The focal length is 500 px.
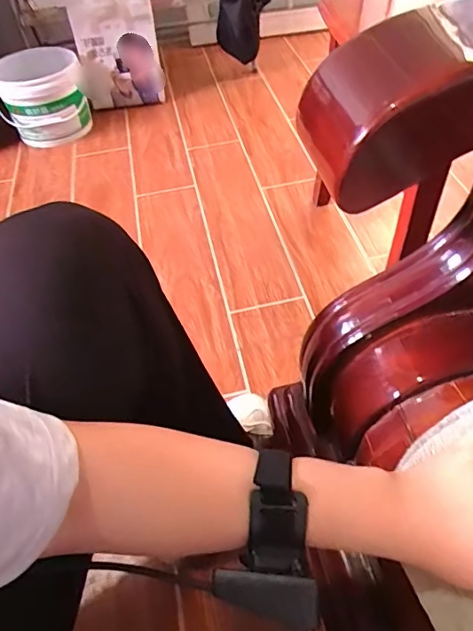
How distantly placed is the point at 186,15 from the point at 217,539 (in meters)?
1.65

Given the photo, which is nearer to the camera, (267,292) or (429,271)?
(429,271)

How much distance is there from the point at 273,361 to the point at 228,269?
0.26 metres

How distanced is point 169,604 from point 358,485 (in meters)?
0.43

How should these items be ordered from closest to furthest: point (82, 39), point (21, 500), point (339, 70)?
point (21, 500) → point (339, 70) → point (82, 39)

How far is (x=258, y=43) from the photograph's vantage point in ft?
4.98

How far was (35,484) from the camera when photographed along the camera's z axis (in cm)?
28.1

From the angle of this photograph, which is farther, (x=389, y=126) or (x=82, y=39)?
(x=82, y=39)

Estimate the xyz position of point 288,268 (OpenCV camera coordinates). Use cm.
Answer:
(10.5, -9.4, 98.3)

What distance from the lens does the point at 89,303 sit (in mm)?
404

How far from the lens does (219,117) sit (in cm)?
149.8

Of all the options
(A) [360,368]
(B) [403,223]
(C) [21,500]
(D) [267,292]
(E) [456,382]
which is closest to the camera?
(C) [21,500]

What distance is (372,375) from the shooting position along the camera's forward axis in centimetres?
43.0

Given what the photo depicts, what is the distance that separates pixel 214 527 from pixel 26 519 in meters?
0.12

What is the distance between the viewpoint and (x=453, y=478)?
314 millimetres

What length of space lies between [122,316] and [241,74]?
4.562 feet

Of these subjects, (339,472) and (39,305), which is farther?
(39,305)

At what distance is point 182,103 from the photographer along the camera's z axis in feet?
5.14

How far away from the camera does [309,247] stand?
1009mm

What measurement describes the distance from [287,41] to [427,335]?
1.46 metres

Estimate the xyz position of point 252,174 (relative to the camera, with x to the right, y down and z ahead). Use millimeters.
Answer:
(39, -342, 1182)

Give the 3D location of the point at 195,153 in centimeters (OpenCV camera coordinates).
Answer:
(-10.7, -42.9, 129.3)

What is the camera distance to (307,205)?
110.8cm
